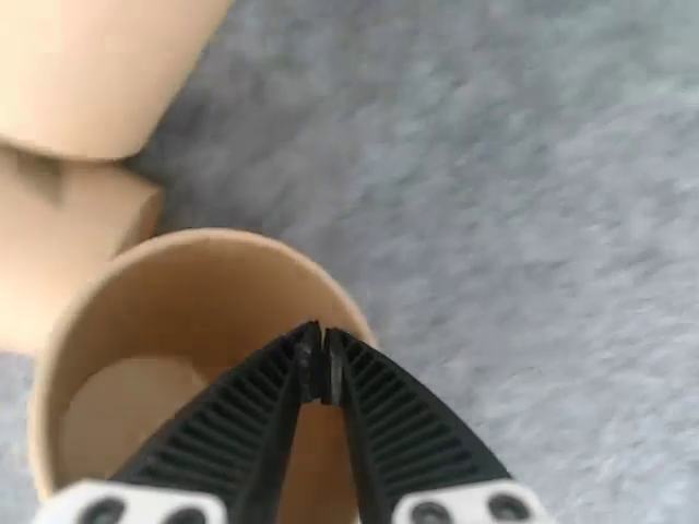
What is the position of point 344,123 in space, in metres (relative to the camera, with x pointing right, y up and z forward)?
(-0.005, 0.042, 0.149)

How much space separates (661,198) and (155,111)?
0.148m

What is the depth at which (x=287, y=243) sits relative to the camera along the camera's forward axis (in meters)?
0.163

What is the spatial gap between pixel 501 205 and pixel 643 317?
0.211 feet

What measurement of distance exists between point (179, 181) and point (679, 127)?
0.153m

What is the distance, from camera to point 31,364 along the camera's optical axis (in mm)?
185

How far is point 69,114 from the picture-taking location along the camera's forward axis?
0.103 meters

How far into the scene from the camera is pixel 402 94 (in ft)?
0.476

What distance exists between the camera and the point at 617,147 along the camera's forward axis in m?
0.148

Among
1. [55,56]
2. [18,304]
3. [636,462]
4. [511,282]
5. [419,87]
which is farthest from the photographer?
[636,462]

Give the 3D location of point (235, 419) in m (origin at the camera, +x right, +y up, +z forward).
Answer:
(-0.024, -0.030, 0.094)

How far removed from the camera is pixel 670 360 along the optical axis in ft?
0.570

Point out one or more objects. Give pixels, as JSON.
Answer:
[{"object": "paper cup", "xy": [141, 370]}]

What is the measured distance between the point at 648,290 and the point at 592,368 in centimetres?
3.3

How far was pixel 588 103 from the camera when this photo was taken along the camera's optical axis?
0.144 meters

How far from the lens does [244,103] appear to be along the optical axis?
0.148m

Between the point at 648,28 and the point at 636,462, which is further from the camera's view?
the point at 636,462

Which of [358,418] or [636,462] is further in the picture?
[636,462]
